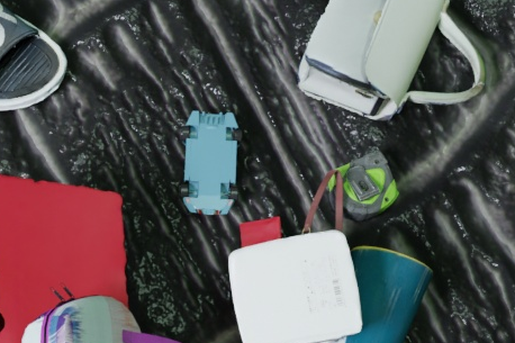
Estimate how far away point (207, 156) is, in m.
1.005
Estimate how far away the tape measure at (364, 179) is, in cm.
100.8
